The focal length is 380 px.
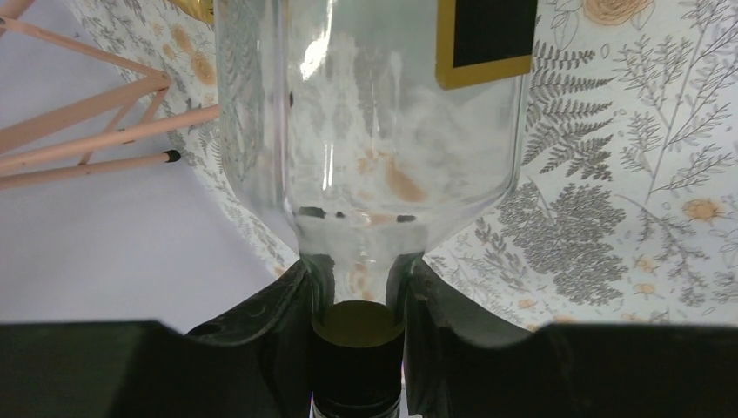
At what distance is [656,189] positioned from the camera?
28.8cm

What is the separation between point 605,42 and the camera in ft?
0.824

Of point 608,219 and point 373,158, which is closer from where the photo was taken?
point 373,158

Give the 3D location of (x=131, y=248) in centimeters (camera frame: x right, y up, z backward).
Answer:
(-35.3, -5.3, -54.8)

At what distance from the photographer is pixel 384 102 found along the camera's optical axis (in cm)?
9.4

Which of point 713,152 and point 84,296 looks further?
point 84,296

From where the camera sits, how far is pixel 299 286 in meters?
0.102

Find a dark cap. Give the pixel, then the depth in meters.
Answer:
(357, 331), 0.105 meters

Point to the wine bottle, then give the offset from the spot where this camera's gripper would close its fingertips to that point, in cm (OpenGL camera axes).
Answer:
(374, 131), offset (0.3, 4.0, 5.3)

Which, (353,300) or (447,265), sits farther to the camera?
(447,265)

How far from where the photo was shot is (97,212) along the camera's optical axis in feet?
1.722

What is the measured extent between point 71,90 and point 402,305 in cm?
63.8

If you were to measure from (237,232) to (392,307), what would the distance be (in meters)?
0.597

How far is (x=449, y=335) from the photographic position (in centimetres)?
6.8

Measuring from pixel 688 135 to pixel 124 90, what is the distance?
0.542 m

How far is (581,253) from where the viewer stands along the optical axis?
353mm

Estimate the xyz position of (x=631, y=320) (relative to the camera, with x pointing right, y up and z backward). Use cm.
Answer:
(25.9, -10.7, -36.8)

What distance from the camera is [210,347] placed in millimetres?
40

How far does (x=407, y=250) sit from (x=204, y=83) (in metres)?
0.457
